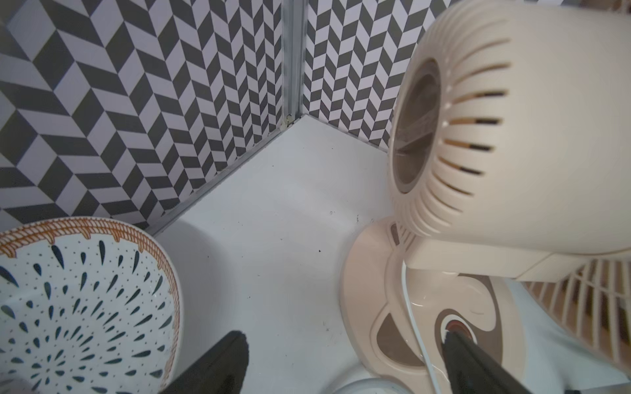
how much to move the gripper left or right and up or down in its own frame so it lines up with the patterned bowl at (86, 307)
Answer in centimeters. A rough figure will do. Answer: You'd move 22 cm left and 8 cm down.
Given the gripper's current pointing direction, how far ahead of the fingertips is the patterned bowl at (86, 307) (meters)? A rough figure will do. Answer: Estimated 0.08 m.
